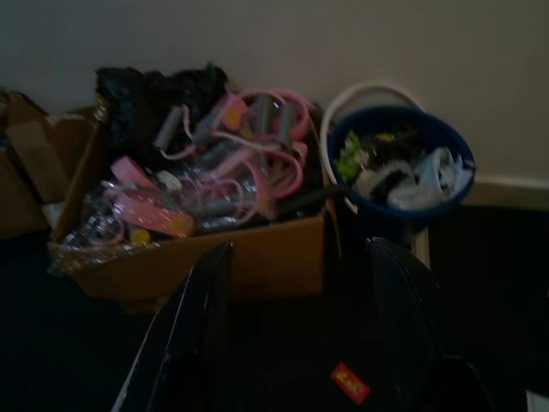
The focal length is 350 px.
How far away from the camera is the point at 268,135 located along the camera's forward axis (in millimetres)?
718

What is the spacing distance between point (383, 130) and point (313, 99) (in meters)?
0.18

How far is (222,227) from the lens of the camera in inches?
24.96

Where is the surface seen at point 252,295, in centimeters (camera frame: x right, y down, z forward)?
(-5.1, 22.0, 81.3)

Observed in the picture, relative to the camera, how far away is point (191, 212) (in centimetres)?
63.3

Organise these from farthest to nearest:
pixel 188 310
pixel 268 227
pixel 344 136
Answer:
pixel 344 136
pixel 268 227
pixel 188 310

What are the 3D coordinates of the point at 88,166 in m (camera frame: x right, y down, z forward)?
(-0.401, -0.077, 0.748)

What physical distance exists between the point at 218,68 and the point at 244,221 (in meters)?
0.41

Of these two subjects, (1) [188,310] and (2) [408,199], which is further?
(2) [408,199]

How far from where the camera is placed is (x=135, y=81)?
767mm

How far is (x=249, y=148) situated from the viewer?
26.87 inches

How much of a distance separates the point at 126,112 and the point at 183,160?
16.5 centimetres

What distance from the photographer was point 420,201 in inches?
26.93

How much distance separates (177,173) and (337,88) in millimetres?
416

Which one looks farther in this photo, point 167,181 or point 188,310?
point 167,181

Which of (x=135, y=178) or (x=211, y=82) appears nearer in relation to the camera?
(x=135, y=178)

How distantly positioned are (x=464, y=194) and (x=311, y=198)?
0.30 meters

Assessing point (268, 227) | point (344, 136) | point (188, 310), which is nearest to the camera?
point (188, 310)

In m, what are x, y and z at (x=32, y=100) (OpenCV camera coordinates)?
(-0.712, -0.296, 1.018)

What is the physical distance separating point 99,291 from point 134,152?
0.30 meters

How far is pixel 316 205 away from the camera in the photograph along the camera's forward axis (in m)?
0.65

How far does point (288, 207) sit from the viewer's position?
2.113 ft

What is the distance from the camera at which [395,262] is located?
91 mm
